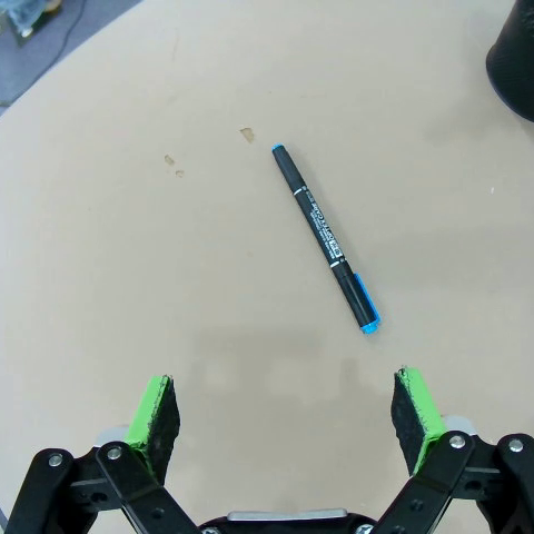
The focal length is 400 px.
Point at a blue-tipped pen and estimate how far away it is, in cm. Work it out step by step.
Location: (324, 236)
Endpoints: (280, 145), (374, 332)
Apparent span = sqrt((374 - 280)**2 + (332 - 145)**2) = 209 px
Physical span ~ 13.2 cm
Depth = focal length * physical span / apparent span = 400 * 13.2 / 209 = 25.3 cm
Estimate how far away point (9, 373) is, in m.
0.276
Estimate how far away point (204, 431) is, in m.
0.249
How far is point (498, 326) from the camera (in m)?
0.227
